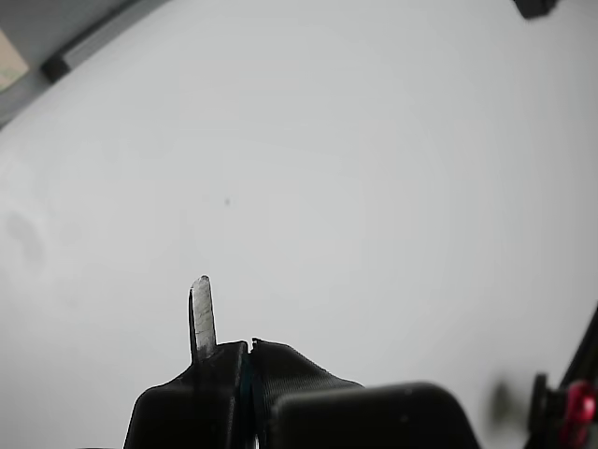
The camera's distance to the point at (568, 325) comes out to 20.4 inches.
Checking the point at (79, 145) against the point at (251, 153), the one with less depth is the point at (79, 145).
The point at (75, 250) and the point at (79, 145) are 1.7 inches apart.
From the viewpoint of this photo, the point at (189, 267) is 11.2 inches away.
